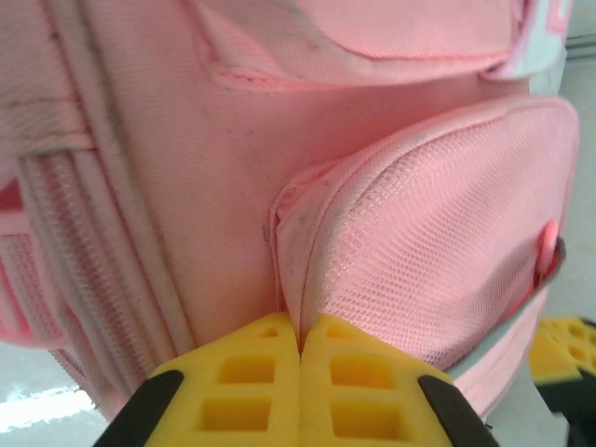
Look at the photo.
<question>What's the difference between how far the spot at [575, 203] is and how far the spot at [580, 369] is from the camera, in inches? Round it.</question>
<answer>18 inches</answer>
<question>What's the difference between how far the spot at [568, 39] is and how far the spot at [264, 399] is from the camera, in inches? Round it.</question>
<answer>23 inches</answer>
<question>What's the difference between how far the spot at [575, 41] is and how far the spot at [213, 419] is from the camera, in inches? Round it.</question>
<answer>23 inches</answer>
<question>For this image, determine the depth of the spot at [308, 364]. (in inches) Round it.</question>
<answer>3 inches</answer>
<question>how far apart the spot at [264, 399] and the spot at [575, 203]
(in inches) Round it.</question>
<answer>32 inches</answer>
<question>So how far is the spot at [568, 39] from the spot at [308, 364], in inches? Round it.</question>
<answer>33 inches</answer>
